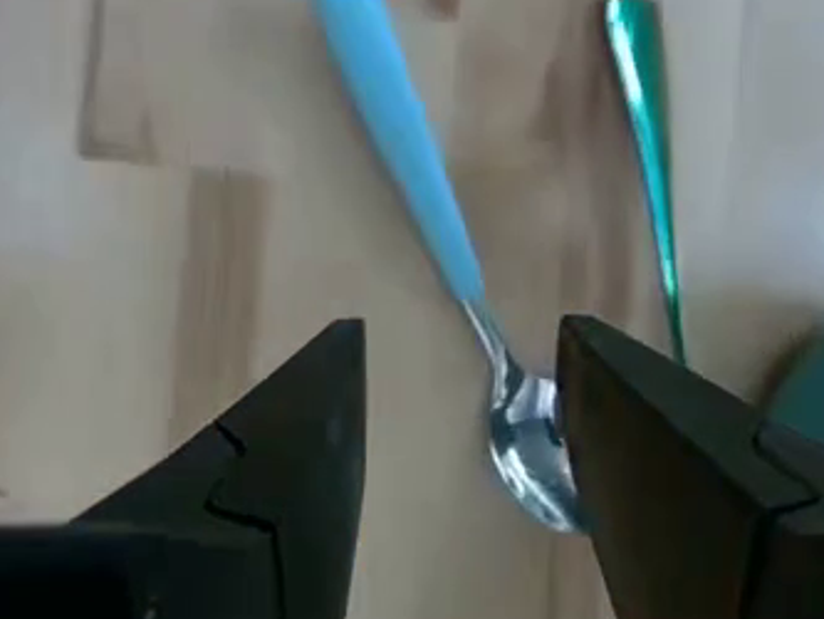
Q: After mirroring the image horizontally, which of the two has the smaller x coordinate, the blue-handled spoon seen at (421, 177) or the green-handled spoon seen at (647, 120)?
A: the green-handled spoon
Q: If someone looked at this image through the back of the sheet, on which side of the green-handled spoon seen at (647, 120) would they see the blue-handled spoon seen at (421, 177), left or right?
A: right
